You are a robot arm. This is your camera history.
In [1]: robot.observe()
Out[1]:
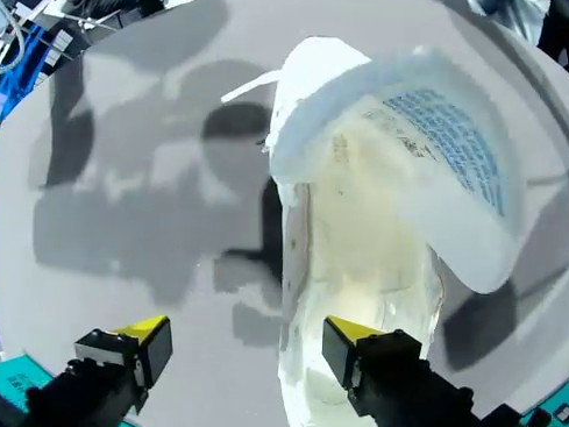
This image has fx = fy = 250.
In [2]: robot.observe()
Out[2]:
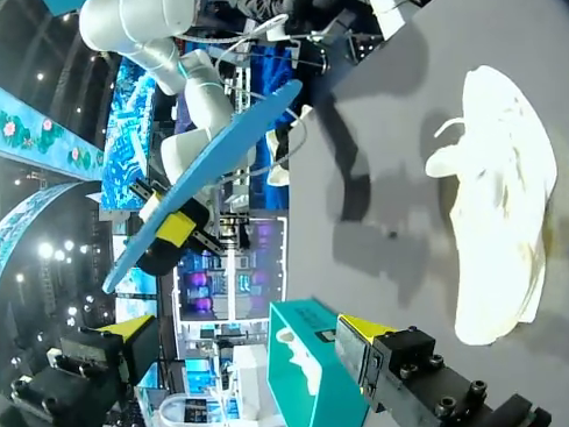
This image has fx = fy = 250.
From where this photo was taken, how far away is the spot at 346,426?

Relative to the camera, the spot at 346,426 sits at a depth of 36.5 cm.

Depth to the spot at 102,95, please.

Measured from the camera, the spot at 102,95 is 423.9 cm away.

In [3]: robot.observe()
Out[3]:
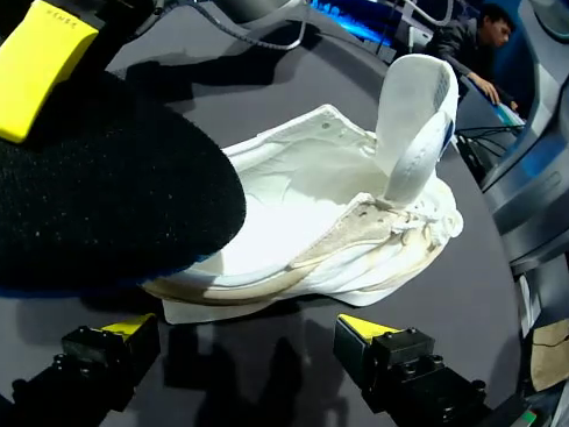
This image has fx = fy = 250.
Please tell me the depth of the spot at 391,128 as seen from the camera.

Relative to the camera, the spot at 391,128 sits at a depth of 12.4 cm.

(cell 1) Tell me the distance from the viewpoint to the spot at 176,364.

As far as I can tell, the spot at 176,364 is 19.2 cm from the camera.

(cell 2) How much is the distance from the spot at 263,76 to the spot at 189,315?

The distance from the spot at 263,76 to the spot at 189,315 is 540.7 cm.

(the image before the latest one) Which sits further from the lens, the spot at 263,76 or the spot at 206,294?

From the camera's viewpoint, the farther of the spot at 206,294 and the spot at 263,76 is the spot at 206,294.

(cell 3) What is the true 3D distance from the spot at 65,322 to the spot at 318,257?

The Euclidean distance from the spot at 65,322 to the spot at 318,257 measures 21.4 cm.

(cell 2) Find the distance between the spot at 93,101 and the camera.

Measured from the camera, the spot at 93,101 is 398.1 cm away.

